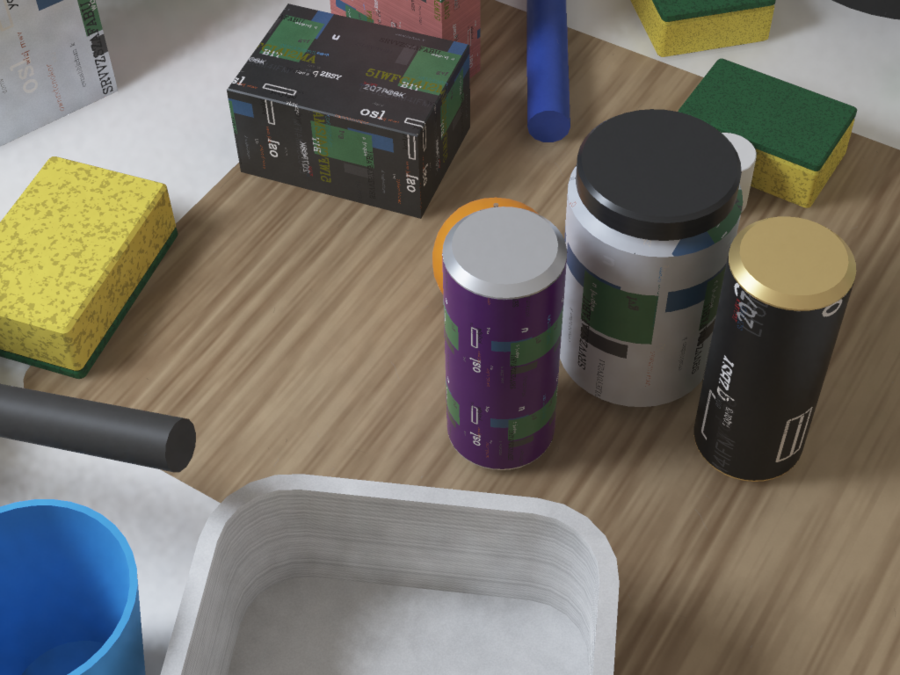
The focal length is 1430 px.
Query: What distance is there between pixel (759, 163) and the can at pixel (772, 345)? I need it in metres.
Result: 0.219
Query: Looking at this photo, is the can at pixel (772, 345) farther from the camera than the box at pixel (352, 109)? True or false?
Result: False.
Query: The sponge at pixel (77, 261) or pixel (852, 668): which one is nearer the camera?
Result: pixel (852, 668)
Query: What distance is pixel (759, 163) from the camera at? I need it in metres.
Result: 0.797
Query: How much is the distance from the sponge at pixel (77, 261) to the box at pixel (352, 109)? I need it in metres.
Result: 0.165
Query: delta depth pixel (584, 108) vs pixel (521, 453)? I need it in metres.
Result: 0.179
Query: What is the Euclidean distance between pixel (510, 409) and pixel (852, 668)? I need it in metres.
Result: 0.188
